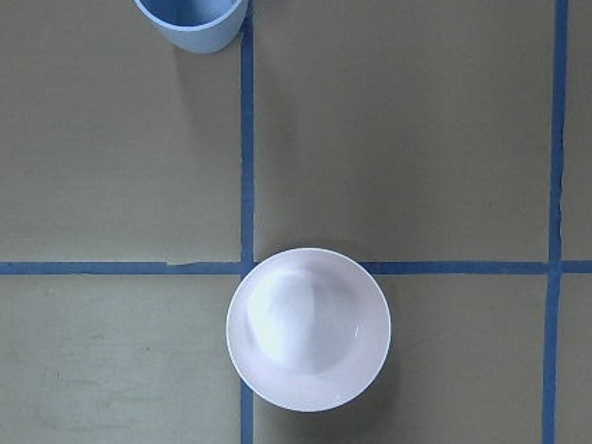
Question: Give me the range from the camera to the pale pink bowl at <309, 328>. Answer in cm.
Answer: 51.8

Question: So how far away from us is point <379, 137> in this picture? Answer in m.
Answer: 0.518

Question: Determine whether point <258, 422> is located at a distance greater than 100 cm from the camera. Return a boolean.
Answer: false

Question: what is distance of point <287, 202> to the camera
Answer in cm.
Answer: 51.8

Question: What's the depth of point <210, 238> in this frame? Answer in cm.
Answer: 51.7

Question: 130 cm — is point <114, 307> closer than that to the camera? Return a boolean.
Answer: true

